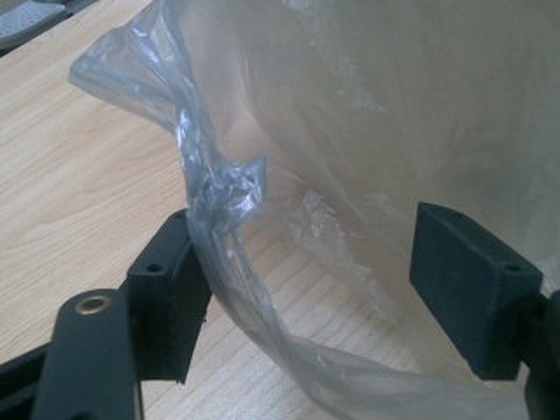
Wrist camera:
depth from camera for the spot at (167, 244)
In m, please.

0.082

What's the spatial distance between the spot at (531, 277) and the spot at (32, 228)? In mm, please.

244

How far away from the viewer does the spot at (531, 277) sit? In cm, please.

6.9

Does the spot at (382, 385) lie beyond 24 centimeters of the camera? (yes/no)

no

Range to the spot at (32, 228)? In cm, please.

22.0

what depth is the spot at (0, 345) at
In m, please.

0.181

